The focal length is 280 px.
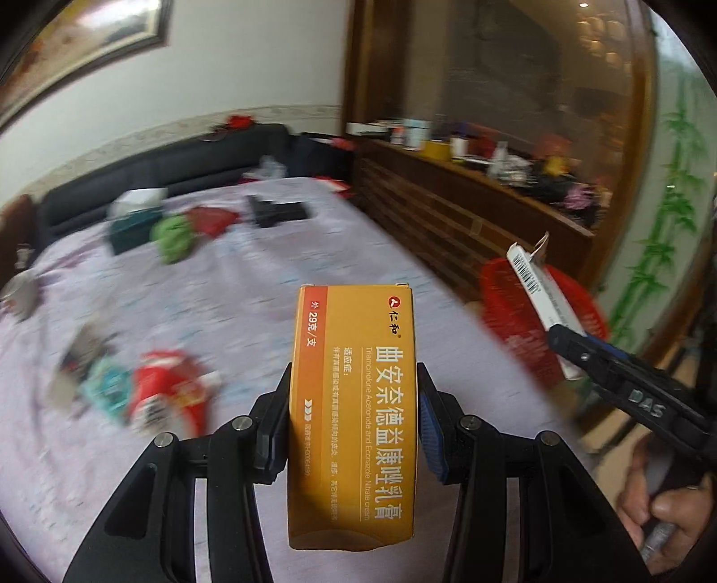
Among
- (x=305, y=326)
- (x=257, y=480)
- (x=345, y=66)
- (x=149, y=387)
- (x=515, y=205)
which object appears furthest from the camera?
(x=345, y=66)

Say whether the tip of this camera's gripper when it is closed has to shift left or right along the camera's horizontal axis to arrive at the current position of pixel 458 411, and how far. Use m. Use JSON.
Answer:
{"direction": "right", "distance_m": 0.034}

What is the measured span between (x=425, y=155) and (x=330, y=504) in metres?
0.892

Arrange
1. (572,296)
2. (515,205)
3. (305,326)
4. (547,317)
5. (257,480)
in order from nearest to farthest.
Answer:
(257,480) → (305,326) → (547,317) → (572,296) → (515,205)

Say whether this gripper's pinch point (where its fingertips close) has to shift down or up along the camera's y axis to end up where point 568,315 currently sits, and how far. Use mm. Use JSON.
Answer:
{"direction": "up", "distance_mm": 24}

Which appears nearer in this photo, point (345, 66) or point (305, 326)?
point (305, 326)

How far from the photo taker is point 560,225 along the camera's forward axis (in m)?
0.484

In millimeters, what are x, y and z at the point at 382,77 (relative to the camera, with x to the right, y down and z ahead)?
(127, -1111, 1057)

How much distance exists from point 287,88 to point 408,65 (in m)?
0.766

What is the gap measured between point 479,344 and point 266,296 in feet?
0.836

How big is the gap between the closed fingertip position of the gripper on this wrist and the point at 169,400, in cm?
15.8

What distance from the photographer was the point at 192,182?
46.48 inches

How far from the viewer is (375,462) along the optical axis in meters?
0.079

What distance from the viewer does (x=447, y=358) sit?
266 millimetres

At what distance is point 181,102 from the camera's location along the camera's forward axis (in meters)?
1.060

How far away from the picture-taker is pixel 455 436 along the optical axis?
0.073m

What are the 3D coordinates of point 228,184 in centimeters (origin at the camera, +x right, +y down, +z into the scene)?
(-66.7, -59.1, 123.7)

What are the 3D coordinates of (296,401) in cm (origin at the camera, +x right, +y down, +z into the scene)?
(-2.1, 3.5, 8.9)

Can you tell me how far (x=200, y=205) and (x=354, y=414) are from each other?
2.001ft

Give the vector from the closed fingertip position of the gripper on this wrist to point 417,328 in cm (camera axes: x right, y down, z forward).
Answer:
(6.7, -0.2, 16.6)

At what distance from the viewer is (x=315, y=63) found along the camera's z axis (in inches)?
49.74

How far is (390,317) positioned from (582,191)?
2.207 feet

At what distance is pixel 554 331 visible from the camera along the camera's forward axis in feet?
0.418

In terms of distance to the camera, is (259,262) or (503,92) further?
(503,92)

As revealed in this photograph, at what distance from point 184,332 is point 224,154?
1.352 m

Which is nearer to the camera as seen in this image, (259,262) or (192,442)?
(192,442)

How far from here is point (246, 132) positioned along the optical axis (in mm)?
1252
